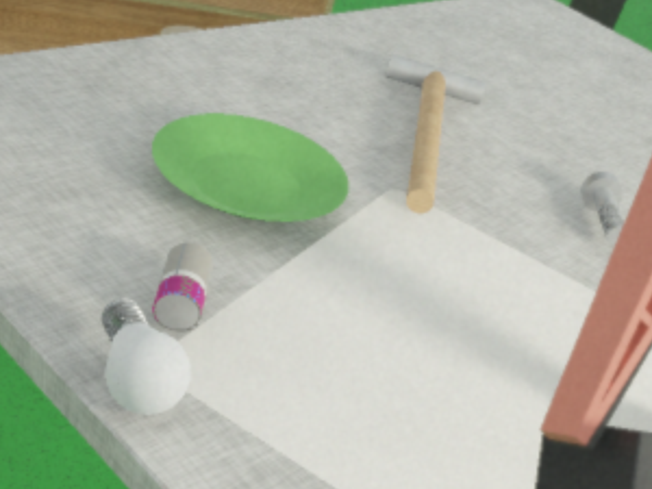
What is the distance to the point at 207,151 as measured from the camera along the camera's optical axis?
2.864ft

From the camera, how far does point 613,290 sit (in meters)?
0.214

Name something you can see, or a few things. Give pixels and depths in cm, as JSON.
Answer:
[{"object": "bulb", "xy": [142, 361], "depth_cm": 57.1}, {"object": "battery", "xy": [183, 287], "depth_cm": 65.8}, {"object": "hammer", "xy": [429, 120], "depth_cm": 99.7}]

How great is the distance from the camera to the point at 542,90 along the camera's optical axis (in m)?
1.216

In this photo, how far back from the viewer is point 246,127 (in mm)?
903

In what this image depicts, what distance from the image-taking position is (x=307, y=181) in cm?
87.1

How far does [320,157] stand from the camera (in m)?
0.889

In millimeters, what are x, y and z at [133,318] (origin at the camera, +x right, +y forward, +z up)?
(-120, 615, -46)

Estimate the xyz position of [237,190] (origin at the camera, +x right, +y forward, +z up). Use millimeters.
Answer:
(-74, 836, 45)

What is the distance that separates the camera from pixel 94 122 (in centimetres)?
87.5

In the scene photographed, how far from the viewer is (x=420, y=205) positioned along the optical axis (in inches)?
34.73
